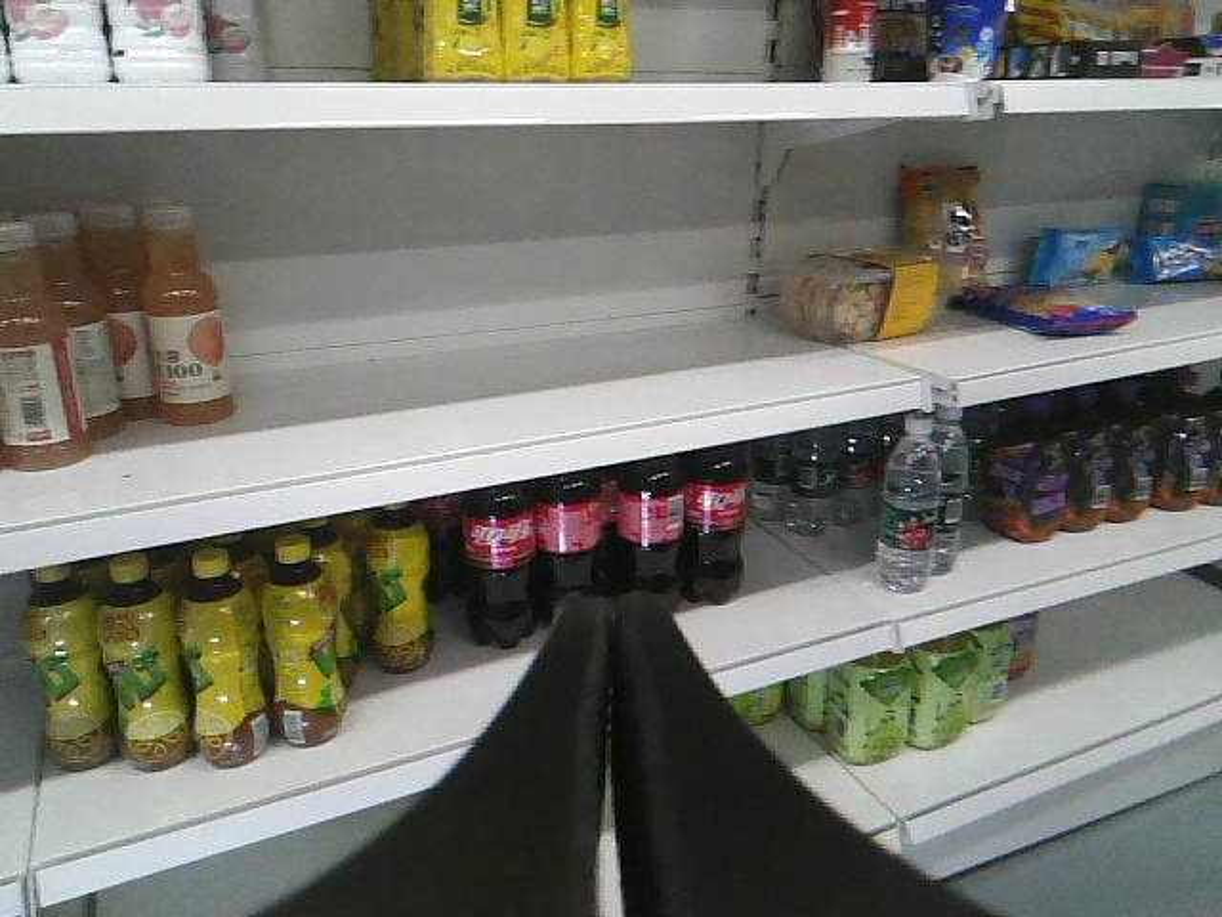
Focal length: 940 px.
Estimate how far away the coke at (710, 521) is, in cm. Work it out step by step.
Real size ≈ 6.8 cm
Opposite edges: (687, 520), (744, 524)
Apparent size = sqrt((744 - 687)^2 + (524 - 520)^2) = 57 px
Distance from the camera = focal length * real size / apparent size = 940 * 6.8 / 57 = 112.1 cm
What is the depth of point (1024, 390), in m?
1.03
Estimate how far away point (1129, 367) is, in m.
1.10
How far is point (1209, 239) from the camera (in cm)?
148.6
